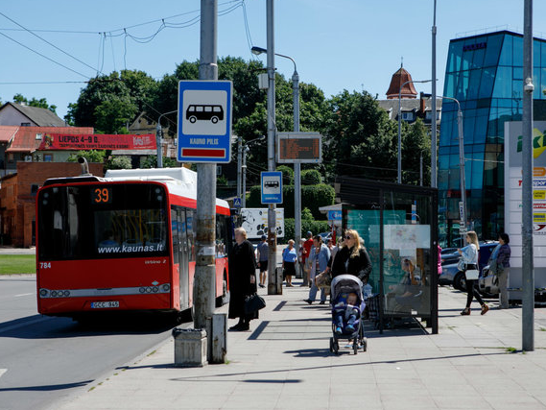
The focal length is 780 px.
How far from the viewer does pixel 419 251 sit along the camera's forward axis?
45.6 ft

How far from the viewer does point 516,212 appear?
63.3 feet

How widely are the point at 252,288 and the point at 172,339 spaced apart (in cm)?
183

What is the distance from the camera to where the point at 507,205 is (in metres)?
19.4

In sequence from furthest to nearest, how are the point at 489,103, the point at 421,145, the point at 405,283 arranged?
1. the point at 421,145
2. the point at 489,103
3. the point at 405,283

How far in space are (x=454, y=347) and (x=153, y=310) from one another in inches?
225

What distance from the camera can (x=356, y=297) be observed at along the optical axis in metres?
11.3

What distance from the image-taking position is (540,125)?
19280mm

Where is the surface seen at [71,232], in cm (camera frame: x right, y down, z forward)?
(-381, 53, 1463)

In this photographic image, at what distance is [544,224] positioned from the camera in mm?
19305

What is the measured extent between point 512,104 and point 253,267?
153 ft

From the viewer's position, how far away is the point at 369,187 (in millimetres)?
13715

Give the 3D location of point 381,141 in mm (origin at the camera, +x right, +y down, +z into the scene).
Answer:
(10536, -6155, 75510)

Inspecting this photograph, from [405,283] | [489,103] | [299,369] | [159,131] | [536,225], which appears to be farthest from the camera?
[489,103]

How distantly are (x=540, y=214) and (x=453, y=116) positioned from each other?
43.2m

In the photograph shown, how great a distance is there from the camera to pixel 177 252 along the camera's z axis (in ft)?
49.5

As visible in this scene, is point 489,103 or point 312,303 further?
point 489,103

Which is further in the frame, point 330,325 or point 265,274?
point 265,274

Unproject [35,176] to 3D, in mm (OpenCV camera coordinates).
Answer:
(-21871, -2656, 71345)

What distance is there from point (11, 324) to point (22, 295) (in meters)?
8.98

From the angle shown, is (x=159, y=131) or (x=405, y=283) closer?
(x=405, y=283)

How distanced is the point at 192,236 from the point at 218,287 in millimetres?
3485

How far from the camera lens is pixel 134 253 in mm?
14619
